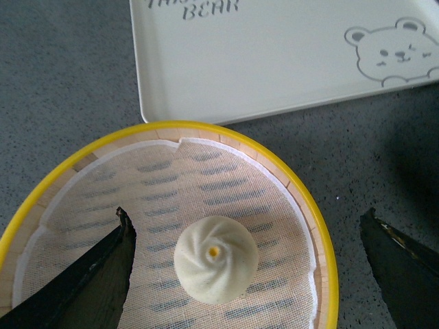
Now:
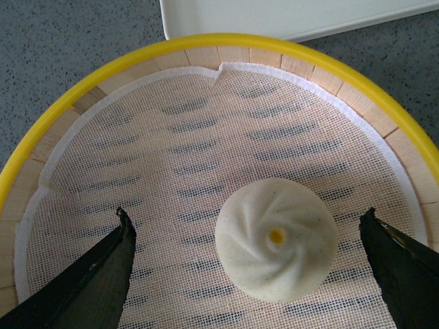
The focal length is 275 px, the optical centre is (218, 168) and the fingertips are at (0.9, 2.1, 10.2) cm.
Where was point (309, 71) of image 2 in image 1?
[237, 145]
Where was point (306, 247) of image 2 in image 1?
[233, 259]
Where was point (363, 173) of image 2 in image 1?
[277, 212]
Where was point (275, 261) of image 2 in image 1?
[212, 269]
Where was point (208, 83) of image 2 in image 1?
[171, 151]
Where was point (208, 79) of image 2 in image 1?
[171, 148]
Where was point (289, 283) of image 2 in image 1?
[223, 285]
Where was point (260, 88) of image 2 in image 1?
[208, 154]
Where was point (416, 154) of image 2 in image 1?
[301, 197]
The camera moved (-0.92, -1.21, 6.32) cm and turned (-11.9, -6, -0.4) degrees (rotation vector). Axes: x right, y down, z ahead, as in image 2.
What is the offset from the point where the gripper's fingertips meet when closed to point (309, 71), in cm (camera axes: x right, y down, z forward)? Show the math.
Same point in image 1: (237, 145)
Lens distortion: small
Without the rotation = (237, 145) rotated by (11.9, 6, 0.4) degrees = (268, 85)
Parallax in x = 268 - 309 = -41 px
Pixels from centre = 268 - 218 = 50 px
Depth = (focal length * move right - pixels from centre * move ahead) / parallax = (275 * (-0.92) - 50 * 6.32) / (-41) = (-253 - 316) / (-41) = -569 / (-41) = 13.9 cm
Right of the camera = (x - centre x) * depth / focal length = (309 - 218) * 13.9 / 275 = 4.6 cm
Down from the camera = (y - centre y) * depth / focal length = (71 - 168) * 13.9 / 275 = -4.9 cm
From the fingertips = (right, down, depth) - fingertips = (4.6, -4.9, 13.9) - (0.9, 2.1, 10.2) = (3.7, -7.0, 3.7) cm
Between the fingers? no
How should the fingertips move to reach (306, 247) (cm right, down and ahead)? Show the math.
Same point in image 1: (233, 259)
Lens distortion: small
Without the rotation = (233, 259) rotated by (11.9, 6, 0.4) degrees = (260, 200)
Parallax in y = 200 - 247 = -47 px
Pixels from centre = 200 - 168 = 32 px
Depth = (focal length * move down - pixels from centre * move ahead) / parallax = (275 * (-1.21) - 32 * 6.32) / (-47) = (-332.75 - 202.24) / (-47) = -534.99 / (-47) = 11.4 cm
Right of the camera = (x - centre x) * depth / focal length = (306 - 218) * 11.4 / 275 = 3.6 cm
Down from the camera = (y - centre y) * depth / focal length = (247 - 168) * 11.4 / 275 = 3.3 cm
From the fingertips = (right, down, depth) - fingertips = (3.6, 3.3, 11.4) - (0.9, 2.1, 10.2) = (2.7, 1.2, 1.2) cm
Between the fingers? maybe
